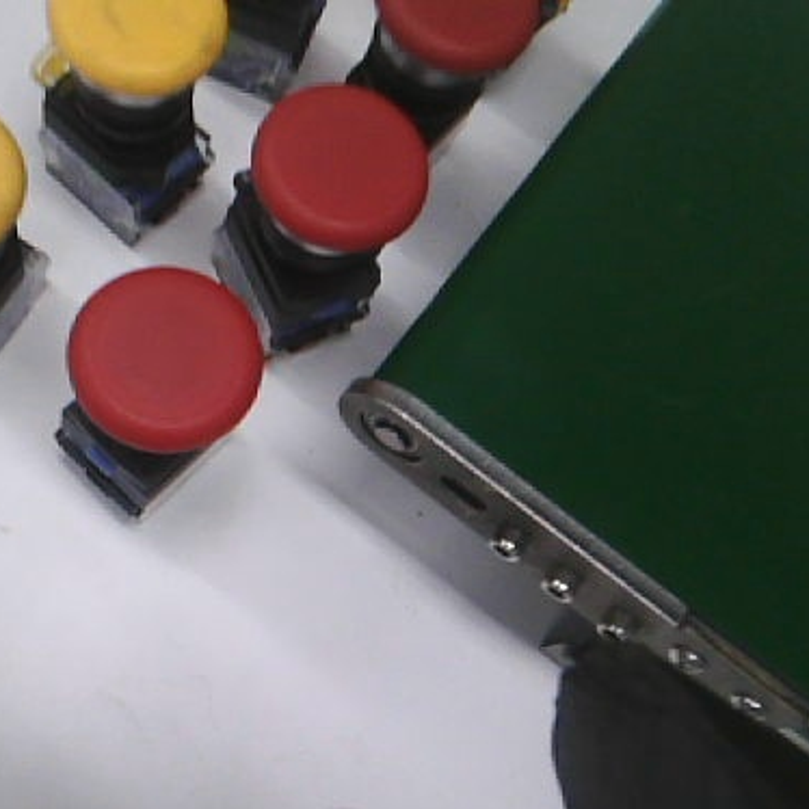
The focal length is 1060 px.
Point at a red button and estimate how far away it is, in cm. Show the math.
Pixel: (165, 355)
Edge pixels: (70, 360), (262, 360)
Span in the image = 262 - 70 = 192 px
Physical span: about 3.8 cm
Distance from the camera = focal length * physical span / span in the image = 1060 * 3.8 / 192 = 21.0 cm
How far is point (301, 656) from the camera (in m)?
0.274
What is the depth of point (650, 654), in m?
0.107
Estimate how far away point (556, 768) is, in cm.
12.2
